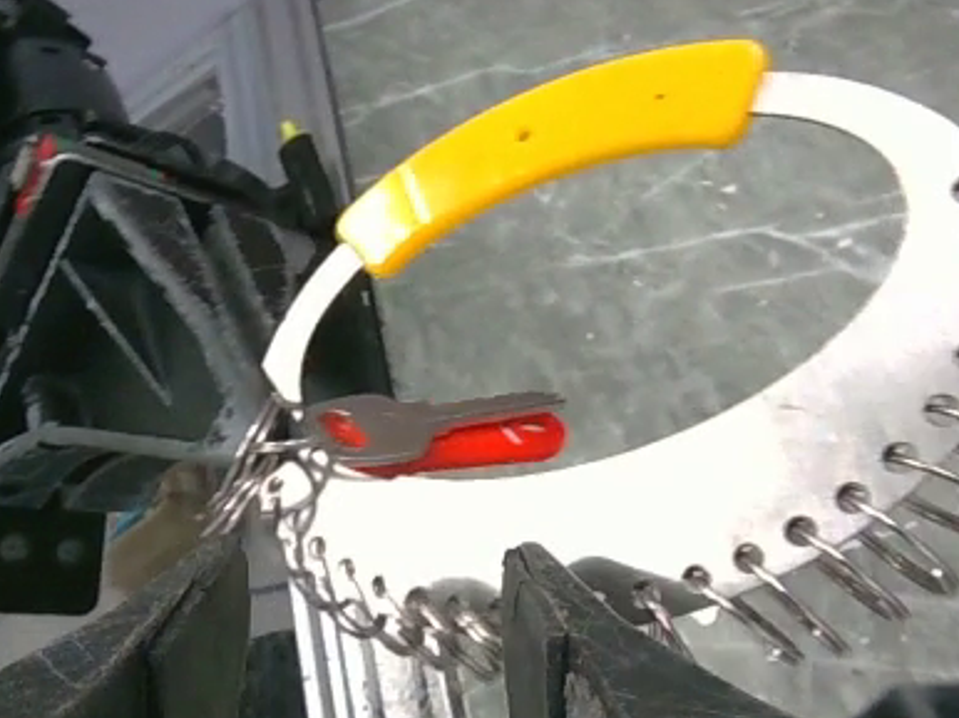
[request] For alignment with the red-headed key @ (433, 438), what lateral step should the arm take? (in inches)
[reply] right by 0.3 in
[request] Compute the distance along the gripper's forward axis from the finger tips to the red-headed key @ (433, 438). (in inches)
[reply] about 1.3 in
